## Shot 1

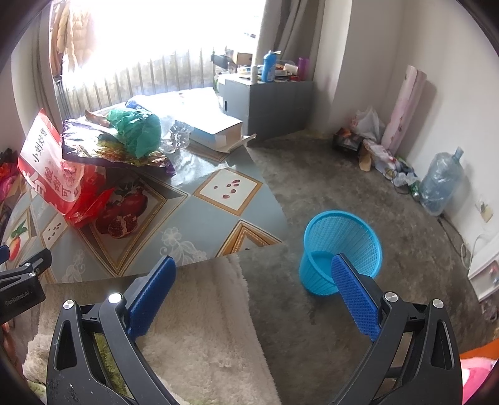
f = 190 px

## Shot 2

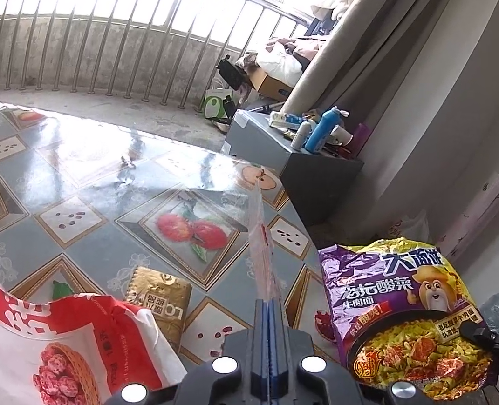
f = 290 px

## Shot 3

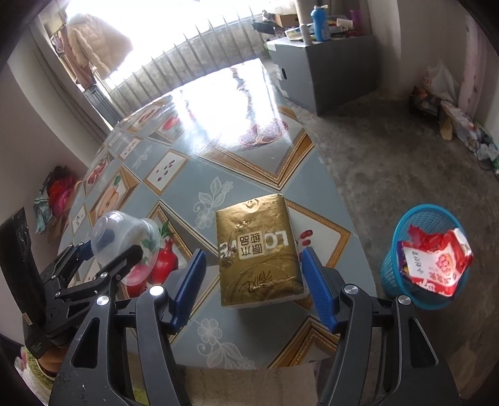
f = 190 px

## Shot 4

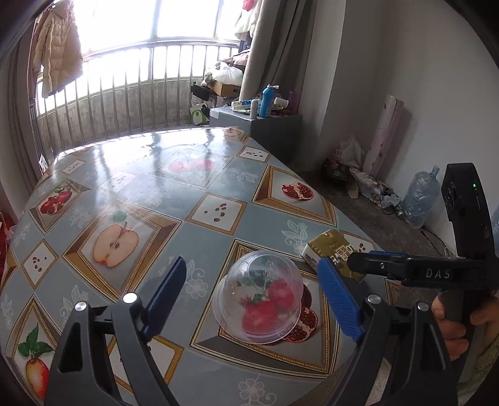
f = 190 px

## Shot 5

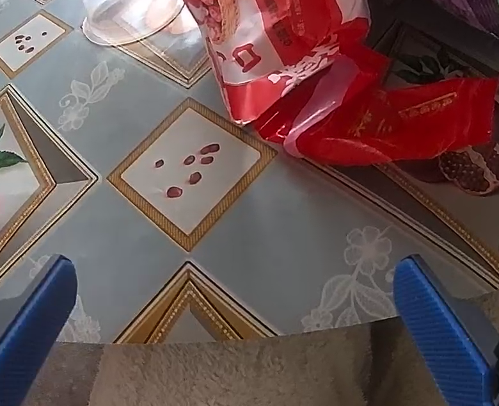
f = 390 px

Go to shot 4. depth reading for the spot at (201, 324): 0.148 metres
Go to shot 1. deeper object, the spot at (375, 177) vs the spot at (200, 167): the spot at (375, 177)
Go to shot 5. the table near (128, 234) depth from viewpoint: 0.189 metres
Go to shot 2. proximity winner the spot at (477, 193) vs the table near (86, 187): the table near (86, 187)
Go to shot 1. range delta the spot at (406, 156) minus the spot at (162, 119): 0.917 metres
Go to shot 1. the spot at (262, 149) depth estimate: 1.140 metres
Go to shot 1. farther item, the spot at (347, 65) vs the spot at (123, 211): the spot at (347, 65)
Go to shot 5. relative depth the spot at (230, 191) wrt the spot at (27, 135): -0.033 metres
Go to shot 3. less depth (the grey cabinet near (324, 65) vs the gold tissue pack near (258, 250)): the gold tissue pack
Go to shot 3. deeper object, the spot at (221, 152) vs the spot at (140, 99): the spot at (140, 99)
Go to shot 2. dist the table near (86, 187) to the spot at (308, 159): 0.832 metres
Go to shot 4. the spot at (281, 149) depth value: 1.263 metres
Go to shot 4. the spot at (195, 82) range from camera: 1.456 metres
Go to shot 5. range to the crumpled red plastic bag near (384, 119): 0.177 metres
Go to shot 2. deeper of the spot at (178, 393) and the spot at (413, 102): the spot at (413, 102)
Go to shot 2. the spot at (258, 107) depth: 1.599 metres
